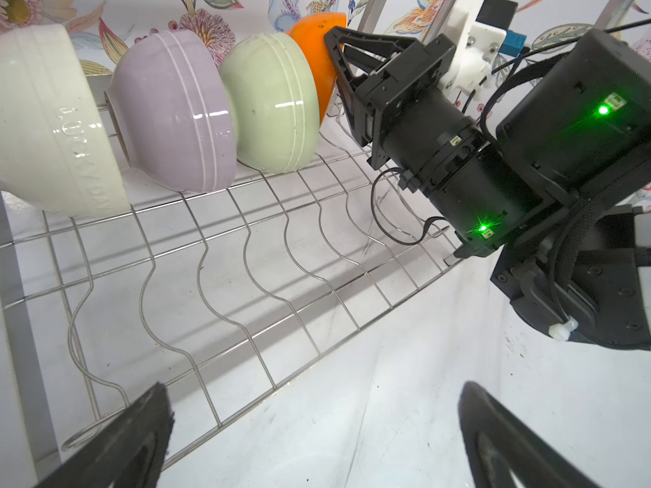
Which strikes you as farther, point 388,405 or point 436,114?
point 388,405

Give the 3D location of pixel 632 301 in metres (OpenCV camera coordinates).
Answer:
(0.169, 0.030, 0.169)

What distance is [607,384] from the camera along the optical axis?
354 millimetres

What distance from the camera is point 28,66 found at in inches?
5.63

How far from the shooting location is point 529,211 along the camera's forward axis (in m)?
0.188

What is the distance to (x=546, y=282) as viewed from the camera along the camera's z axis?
183 millimetres

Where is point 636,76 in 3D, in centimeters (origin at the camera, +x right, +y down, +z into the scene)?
(13.4, -6.8, 12.9)

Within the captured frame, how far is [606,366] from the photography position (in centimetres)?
36.9

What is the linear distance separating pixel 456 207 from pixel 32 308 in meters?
0.309

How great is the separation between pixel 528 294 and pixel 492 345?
16.3 cm

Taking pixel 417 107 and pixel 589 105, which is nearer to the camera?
pixel 589 105

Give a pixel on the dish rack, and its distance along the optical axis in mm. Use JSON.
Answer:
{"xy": [218, 250], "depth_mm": 272}

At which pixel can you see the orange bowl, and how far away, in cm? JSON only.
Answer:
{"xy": [312, 46], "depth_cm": 25.5}

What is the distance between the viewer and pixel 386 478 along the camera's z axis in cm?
23.1

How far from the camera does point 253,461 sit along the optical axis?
20.8 centimetres

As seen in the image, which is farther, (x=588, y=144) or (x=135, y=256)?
(x=135, y=256)

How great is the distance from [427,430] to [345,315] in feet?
0.366

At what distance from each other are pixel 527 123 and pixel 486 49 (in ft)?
0.358

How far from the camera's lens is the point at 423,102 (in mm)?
211
